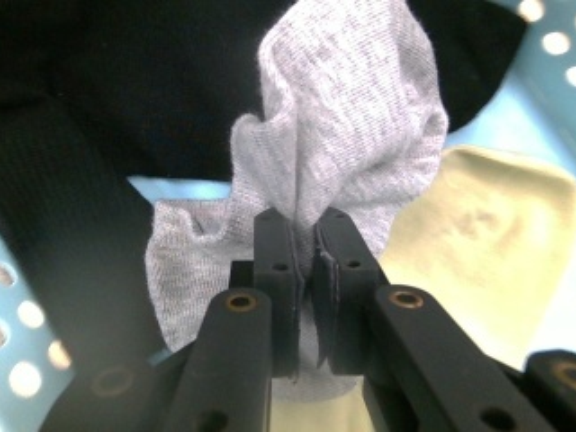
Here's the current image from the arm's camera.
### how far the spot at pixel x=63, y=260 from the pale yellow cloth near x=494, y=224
0.163 m.

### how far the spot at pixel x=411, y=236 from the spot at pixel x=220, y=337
0.118 m.

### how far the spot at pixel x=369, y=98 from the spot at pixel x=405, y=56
0.023 m.

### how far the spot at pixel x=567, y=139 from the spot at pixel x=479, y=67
0.049 m.

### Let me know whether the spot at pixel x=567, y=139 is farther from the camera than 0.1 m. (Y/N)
Y.

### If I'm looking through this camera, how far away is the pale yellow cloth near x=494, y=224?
0.161 m.

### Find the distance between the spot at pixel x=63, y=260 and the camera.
0.129 m.

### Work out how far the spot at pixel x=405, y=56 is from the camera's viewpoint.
0.113 m.

